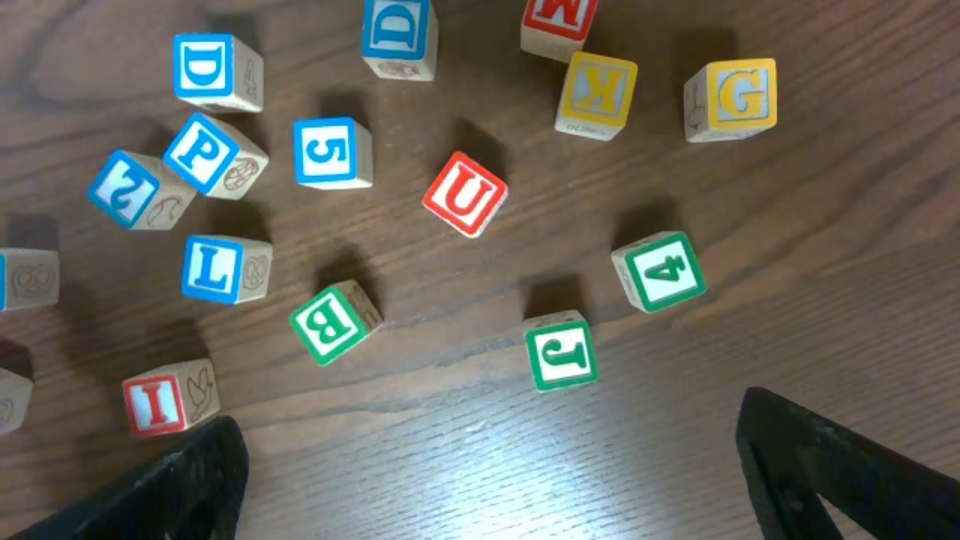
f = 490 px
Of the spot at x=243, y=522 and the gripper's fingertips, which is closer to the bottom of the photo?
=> the spot at x=243, y=522
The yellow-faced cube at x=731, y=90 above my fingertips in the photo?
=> yes
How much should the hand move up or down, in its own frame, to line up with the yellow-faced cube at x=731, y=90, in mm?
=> 53 up
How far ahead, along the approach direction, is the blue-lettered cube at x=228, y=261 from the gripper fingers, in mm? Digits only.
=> 144
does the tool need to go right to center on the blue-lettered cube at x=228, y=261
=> no
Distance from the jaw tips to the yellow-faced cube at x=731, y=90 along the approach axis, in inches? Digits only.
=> 6.3
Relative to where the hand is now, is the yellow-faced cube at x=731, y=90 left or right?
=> right
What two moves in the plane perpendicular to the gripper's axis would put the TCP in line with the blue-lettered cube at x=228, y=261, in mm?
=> 122 to the left, then 25 down
